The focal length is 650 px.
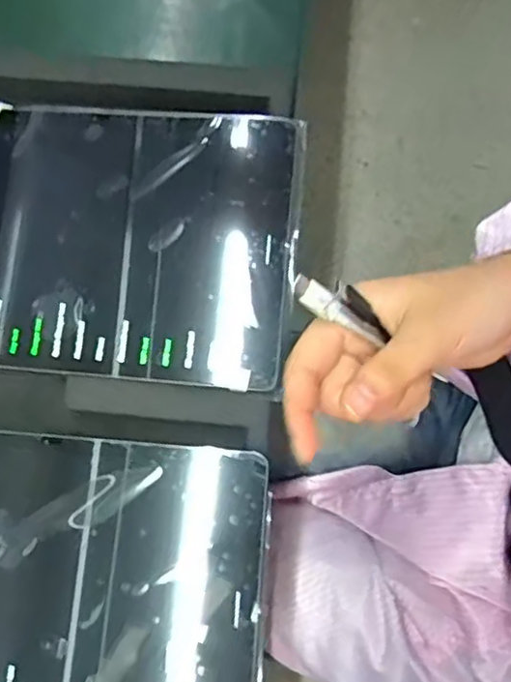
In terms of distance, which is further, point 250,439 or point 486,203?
point 486,203

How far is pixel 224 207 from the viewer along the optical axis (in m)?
0.390

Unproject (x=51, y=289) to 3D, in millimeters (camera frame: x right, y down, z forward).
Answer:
(-123, -31, 383)

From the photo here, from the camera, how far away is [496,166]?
1.240 meters

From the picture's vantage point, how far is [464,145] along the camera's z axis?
4.098 ft

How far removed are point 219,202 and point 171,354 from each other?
0.097 m

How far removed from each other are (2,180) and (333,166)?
0.802 meters

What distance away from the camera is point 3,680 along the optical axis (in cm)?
34.4

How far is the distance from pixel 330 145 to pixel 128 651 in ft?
3.053

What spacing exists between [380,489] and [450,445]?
70 mm

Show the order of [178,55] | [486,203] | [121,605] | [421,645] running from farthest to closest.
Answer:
1. [486,203]
2. [421,645]
3. [178,55]
4. [121,605]

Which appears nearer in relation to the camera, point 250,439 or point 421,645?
point 250,439

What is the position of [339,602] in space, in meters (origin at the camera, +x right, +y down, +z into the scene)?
(0.068, 0.214, 0.539)

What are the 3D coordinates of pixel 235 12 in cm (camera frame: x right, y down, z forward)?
(-1.5, -23.2, 45.7)

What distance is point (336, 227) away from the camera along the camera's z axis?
1149mm

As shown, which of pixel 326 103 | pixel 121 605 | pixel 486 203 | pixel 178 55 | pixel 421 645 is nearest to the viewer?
pixel 121 605

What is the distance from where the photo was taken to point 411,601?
52.8 centimetres

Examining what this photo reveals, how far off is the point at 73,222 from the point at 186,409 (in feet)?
0.441

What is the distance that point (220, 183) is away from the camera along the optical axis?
0.392 m

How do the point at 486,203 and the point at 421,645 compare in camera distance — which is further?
the point at 486,203

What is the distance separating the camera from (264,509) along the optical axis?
0.359m

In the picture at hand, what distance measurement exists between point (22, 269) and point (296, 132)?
0.614 ft

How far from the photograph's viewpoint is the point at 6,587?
1.153 feet
